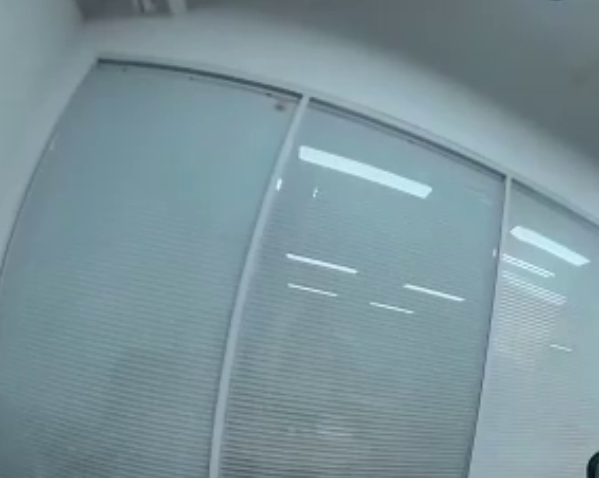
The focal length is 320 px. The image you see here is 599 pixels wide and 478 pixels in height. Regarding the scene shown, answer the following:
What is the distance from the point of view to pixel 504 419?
111.6 centimetres

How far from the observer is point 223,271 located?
4.375 feet

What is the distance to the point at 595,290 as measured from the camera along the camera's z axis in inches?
53.96

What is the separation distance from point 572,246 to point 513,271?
55.1 centimetres

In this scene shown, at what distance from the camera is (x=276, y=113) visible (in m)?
1.59

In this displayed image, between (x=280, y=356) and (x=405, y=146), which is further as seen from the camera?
(x=405, y=146)

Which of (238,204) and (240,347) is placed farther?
(238,204)

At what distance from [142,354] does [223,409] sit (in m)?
0.37

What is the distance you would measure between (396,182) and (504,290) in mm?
760

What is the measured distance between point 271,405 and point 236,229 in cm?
70.7

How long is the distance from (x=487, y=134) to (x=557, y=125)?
0.68m

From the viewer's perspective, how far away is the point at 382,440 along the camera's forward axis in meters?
1.11

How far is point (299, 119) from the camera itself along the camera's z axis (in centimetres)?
158.0

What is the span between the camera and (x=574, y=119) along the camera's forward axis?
5.866ft

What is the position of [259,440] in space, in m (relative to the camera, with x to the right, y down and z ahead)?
(-0.206, 0.748, 1.121)

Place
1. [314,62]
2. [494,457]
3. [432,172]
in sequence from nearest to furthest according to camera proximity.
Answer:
[494,457], [432,172], [314,62]

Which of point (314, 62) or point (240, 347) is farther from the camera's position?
point (314, 62)

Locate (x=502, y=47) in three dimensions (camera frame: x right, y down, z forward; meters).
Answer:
(1.205, -1.407, 1.844)

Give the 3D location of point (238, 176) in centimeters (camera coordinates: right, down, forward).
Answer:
(-26.0, -26.3, 147.1)

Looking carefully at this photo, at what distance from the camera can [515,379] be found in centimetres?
118.4

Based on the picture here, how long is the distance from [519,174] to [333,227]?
3.696ft

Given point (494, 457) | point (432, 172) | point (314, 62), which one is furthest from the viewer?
point (314, 62)

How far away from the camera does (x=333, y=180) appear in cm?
148.7
